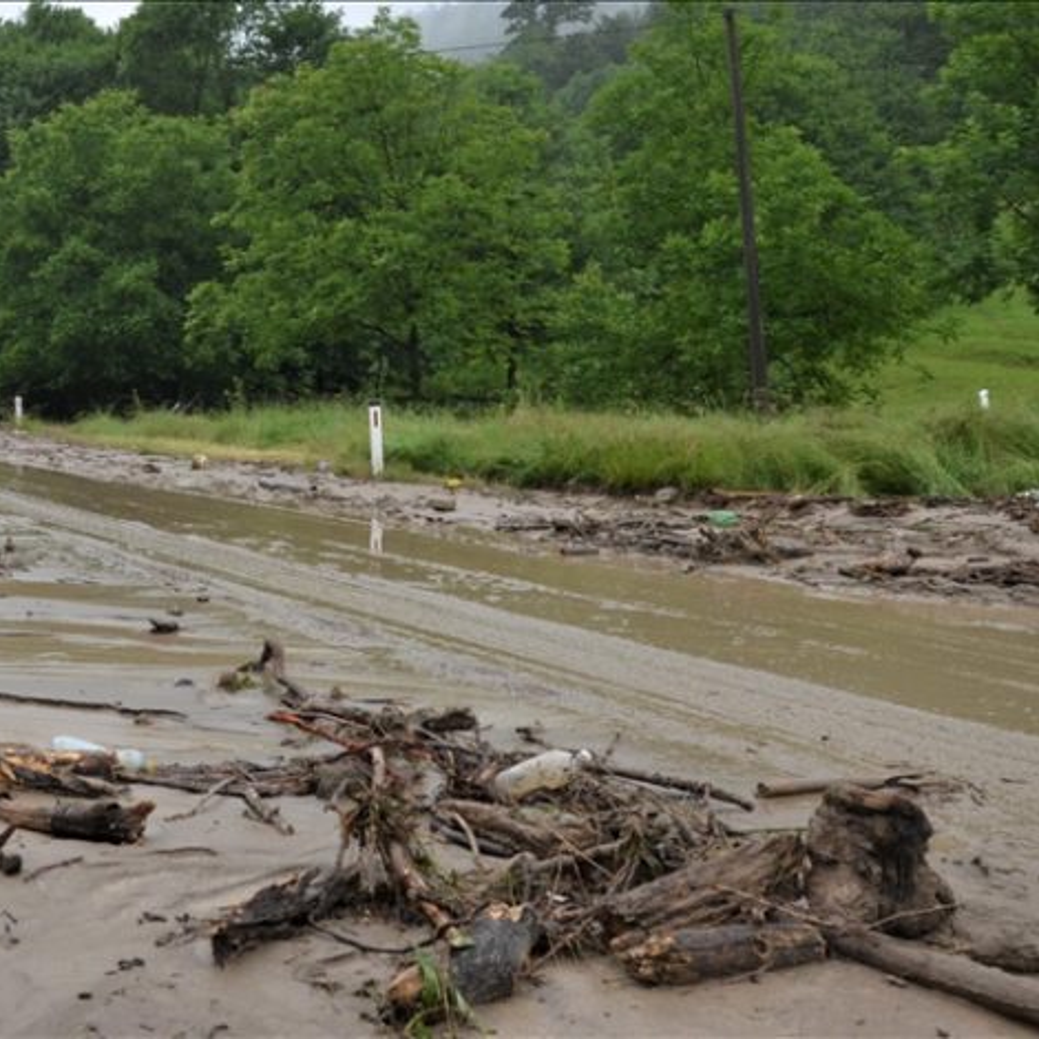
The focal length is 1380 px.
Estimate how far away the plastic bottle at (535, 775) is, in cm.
518.0
